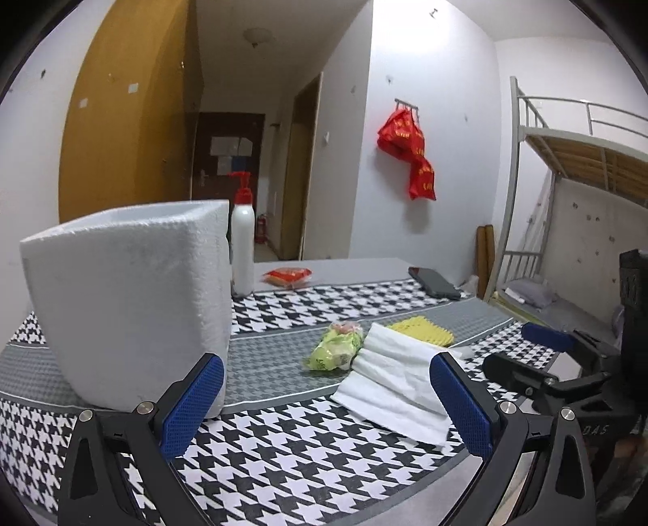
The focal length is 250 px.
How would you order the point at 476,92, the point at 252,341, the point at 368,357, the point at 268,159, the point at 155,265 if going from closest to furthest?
the point at 155,265 → the point at 368,357 → the point at 252,341 → the point at 476,92 → the point at 268,159

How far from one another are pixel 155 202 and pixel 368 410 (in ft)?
6.242

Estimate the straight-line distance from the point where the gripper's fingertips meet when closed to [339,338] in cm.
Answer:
12.7

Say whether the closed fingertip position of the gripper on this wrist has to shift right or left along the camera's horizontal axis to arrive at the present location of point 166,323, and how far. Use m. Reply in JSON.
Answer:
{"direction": "left", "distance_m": 0.099}

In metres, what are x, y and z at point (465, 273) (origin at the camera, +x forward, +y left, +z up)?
(2.110, -1.333, 0.080)

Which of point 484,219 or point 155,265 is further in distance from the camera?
point 484,219

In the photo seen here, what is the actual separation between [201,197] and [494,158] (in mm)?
3783

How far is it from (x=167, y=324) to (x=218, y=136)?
3.905 metres

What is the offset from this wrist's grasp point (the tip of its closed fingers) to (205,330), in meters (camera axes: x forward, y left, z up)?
(0.016, 0.078, 0.003)

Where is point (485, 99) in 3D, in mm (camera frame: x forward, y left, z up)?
(1478, -1475, 1685)

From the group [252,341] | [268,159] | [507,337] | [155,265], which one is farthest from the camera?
[268,159]

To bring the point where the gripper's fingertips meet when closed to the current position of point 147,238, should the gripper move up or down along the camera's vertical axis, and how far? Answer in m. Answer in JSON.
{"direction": "up", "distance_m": 0.059}

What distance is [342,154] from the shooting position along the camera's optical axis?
1498 mm

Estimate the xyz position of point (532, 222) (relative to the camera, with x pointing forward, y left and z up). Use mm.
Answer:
(1620, -1858, 534)

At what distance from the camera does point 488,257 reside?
202.6 centimetres

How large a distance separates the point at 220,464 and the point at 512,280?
1.834m

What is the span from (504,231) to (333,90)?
159.4cm

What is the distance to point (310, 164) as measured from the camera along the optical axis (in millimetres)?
2015

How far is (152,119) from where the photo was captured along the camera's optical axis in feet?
3.331

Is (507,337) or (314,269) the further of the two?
(314,269)

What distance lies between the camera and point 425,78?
1.225 metres

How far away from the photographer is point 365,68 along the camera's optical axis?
1.127 m

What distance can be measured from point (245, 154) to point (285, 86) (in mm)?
1220

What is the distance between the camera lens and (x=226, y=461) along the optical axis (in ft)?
0.456

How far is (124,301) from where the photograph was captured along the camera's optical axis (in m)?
0.117

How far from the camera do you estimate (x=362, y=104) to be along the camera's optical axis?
122.2 cm
